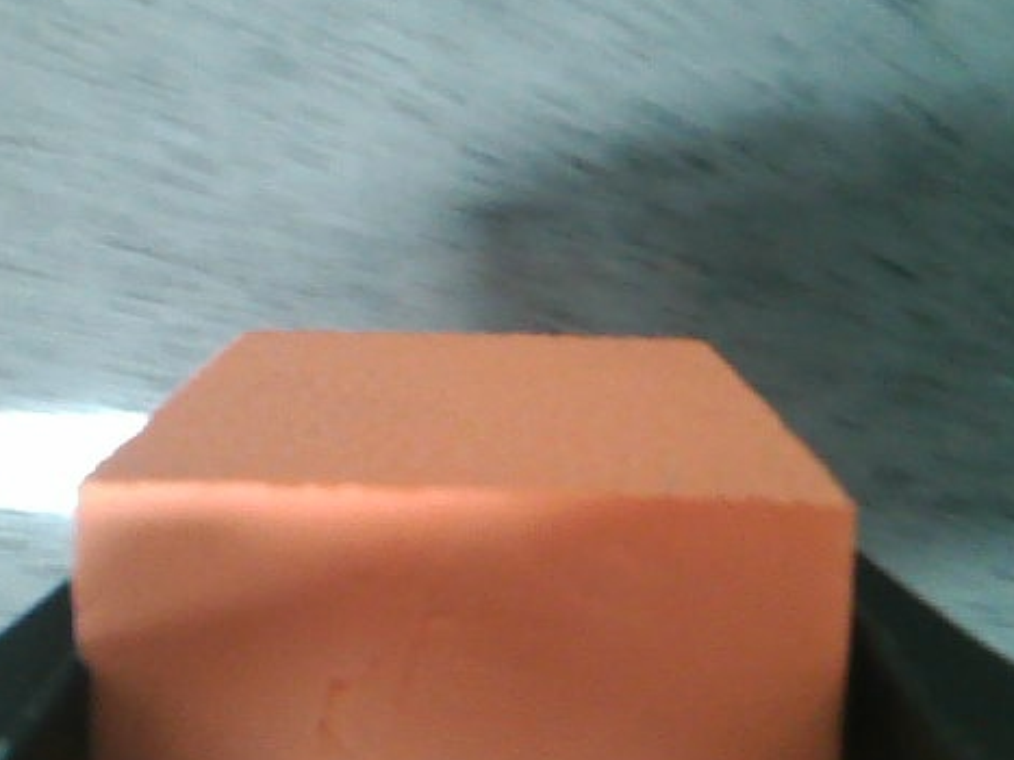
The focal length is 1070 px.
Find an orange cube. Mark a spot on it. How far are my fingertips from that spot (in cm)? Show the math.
Where the fingertips would meet: pixel (487, 565), depth ≈ 11.7 cm
Orange cube: pixel (463, 570), depth ≈ 7.6 cm
Ahead = object depth - fingertip depth = 7.6 - 11.7 = -4.1 cm
Right of the fingertips ≈ -0.3 cm
Down from the fingertips ≈ -1.1 cm
Distance = √(ahead² + right² + down²) = √((-4.1)² + (-0.3)² + (-1.1)²) = 4.3 cm
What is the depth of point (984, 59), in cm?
16.3
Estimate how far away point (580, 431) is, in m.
0.09
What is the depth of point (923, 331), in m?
0.17
